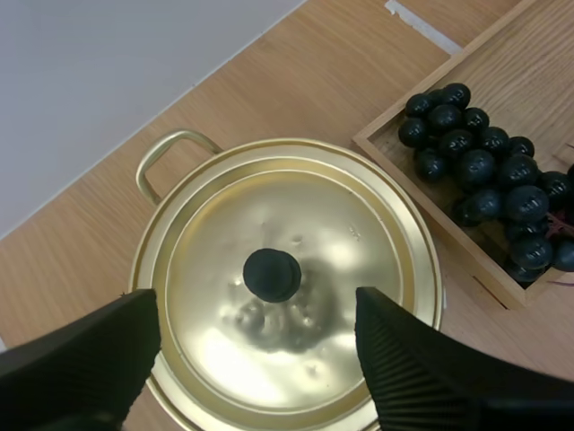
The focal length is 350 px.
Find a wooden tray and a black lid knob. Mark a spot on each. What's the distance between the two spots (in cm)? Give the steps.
Wooden tray: pixel (517, 67), depth ~ 27.6 cm
Black lid knob: pixel (272, 271), depth ~ 16.4 cm
Gap across the image ~ 23.7 cm
Depth gap = 27.6 - 16.4 = 11.2 cm
Straight-line distance = sqrt(gap across the image**2 + depth gap**2) = sqrt(23.7**2 + 11.2**2) = 26.2 cm
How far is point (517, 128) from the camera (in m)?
0.26
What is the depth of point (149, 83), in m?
0.29
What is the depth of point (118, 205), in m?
0.30
